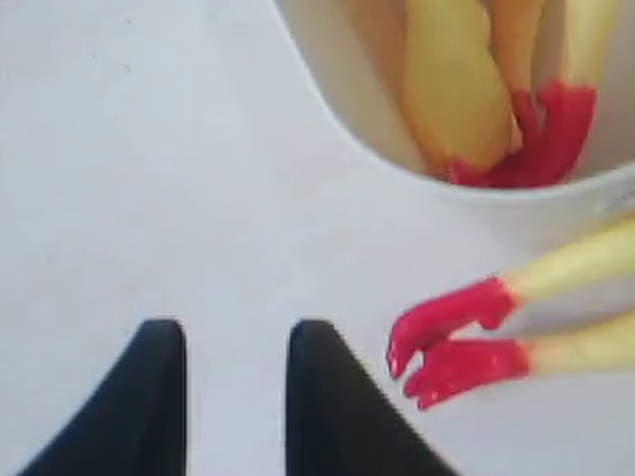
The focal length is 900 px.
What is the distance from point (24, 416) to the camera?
411 millimetres

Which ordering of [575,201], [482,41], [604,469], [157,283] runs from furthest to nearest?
[157,283] → [604,469] → [482,41] → [575,201]

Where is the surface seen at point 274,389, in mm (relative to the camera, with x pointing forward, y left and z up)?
(372, 18, -61)

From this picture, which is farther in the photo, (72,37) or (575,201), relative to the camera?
(72,37)

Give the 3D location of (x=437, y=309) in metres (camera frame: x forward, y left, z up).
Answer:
(0.277, -0.035, -0.021)

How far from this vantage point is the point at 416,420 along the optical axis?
0.350 meters

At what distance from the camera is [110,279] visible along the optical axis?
16.08 inches

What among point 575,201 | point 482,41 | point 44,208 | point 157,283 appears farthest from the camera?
point 44,208

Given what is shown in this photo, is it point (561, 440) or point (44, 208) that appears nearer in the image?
point (561, 440)

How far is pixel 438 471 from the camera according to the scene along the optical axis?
0.280ft

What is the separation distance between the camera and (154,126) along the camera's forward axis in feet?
1.368

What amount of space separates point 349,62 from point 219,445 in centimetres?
18.1

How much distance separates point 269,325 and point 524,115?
13.3cm

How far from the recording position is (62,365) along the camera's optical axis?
40.9 centimetres

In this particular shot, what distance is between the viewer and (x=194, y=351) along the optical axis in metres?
0.387

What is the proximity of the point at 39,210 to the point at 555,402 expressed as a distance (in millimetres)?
248

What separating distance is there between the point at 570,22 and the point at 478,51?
30mm

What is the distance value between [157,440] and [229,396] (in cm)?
29.3

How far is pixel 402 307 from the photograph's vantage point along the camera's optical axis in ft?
1.179

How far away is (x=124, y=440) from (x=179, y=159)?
1.083 feet

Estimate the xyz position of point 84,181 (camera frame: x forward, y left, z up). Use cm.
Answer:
(42.5, 11.2, 2.7)

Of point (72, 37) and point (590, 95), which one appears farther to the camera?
point (72, 37)

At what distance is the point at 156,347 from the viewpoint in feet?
0.350
